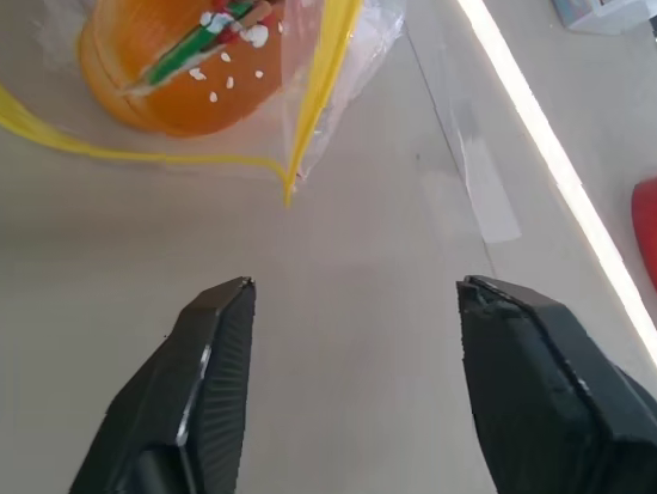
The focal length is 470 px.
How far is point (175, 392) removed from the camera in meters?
0.063

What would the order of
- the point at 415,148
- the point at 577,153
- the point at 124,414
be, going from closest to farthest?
1. the point at 124,414
2. the point at 415,148
3. the point at 577,153

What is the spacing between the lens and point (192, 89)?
0.363ft

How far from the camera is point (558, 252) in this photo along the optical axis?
252 mm

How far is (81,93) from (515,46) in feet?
0.848

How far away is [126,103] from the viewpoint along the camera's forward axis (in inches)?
4.41

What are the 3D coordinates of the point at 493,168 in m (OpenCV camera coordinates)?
(0.083, -0.039, 0.237)

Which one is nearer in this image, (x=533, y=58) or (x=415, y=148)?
(x=415, y=148)

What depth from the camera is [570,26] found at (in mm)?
336

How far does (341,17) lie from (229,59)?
0.093 ft

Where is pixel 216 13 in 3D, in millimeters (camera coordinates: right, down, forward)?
(-26, -53, 106)

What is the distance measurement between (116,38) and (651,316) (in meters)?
0.330

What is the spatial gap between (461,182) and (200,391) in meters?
0.180

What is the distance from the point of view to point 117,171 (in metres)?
0.123

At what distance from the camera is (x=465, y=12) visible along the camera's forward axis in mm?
263

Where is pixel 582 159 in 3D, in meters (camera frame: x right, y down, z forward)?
(0.160, -0.055, 0.299)

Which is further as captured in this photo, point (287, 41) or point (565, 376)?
point (287, 41)

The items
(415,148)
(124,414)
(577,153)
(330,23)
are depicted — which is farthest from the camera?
(577,153)

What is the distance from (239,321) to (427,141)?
148mm

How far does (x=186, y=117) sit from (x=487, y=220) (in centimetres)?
15.4

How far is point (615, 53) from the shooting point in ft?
1.266

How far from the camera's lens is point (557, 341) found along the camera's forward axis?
0.067 m

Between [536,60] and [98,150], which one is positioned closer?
[98,150]
